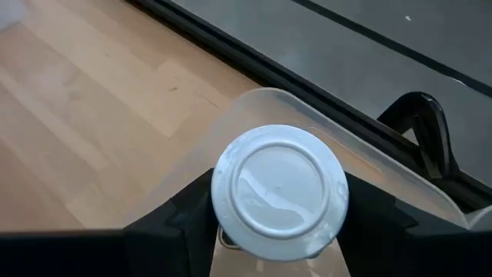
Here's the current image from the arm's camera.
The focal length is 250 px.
(1) Width of the white cap near [280, 189] please. Answer in inches. Number only.
Solution: 1.8
(2) Distance of the white cap near [280, 189] from the lens in inches? Number only.
Solution: 3.3
